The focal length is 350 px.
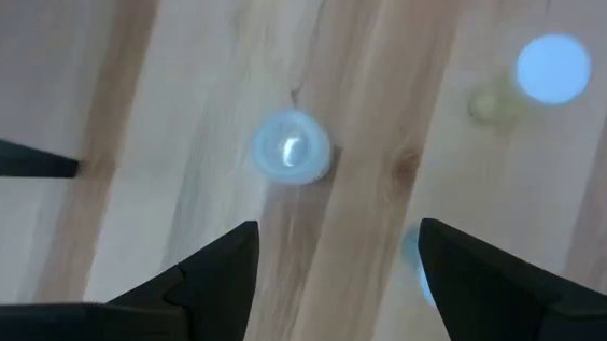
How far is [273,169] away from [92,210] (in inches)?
5.68

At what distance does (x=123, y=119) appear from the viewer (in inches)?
8.49

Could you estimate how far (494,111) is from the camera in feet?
0.621

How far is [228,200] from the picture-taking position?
20.6cm

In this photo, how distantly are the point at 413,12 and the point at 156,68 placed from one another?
0.510 ft

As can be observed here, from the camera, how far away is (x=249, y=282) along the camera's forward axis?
92mm

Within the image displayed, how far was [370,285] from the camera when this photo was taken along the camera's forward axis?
0.195 metres

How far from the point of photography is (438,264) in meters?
0.092

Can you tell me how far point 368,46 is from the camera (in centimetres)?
19.9

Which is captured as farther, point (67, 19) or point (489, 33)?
point (67, 19)

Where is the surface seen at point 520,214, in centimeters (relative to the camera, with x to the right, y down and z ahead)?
(11.8, 2.4, 18.7)

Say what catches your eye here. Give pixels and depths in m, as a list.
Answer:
- yellow bottle (550, 74): 0.129 m

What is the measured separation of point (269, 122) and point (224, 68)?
0.085 m

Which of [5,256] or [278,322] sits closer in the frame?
[278,322]

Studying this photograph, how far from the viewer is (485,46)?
192 millimetres

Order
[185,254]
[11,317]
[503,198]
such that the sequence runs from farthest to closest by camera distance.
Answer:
1. [185,254]
2. [503,198]
3. [11,317]

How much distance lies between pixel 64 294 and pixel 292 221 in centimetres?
15.3

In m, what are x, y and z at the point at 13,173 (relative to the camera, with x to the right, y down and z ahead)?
(-0.152, 0.002, 0.182)
